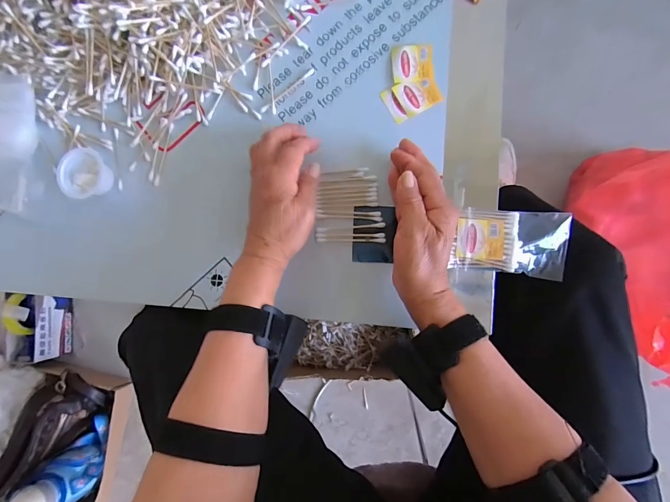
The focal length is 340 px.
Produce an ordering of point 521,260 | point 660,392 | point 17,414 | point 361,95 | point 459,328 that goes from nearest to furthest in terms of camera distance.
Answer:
point 459,328, point 521,260, point 361,95, point 17,414, point 660,392

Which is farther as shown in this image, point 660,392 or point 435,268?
point 660,392

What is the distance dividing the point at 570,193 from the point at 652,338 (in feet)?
1.15

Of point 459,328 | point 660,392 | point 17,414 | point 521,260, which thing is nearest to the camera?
point 459,328

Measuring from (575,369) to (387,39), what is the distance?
1.253 ft

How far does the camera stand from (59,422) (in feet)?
2.46

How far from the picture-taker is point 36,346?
79.4 centimetres

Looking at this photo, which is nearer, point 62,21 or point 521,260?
point 521,260

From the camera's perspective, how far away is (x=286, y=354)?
0.33m

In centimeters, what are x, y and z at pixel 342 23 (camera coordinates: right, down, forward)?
(0.9, -25.2, 38.0)

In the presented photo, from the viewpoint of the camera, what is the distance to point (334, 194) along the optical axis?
0.37m

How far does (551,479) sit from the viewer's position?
215mm

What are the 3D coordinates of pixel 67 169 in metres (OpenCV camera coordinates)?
(-0.291, -0.089, 0.375)

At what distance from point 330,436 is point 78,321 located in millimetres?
713

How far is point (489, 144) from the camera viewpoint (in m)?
0.36

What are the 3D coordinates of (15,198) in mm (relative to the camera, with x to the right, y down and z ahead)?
(-364, -60, 392)

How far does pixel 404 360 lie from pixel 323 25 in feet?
1.20

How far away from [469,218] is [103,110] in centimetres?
42.9

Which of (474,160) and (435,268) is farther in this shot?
(474,160)

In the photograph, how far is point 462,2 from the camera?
368mm

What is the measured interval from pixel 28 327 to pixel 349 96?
89.3 cm

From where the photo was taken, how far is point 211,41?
1.230 ft

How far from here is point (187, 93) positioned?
38.9cm
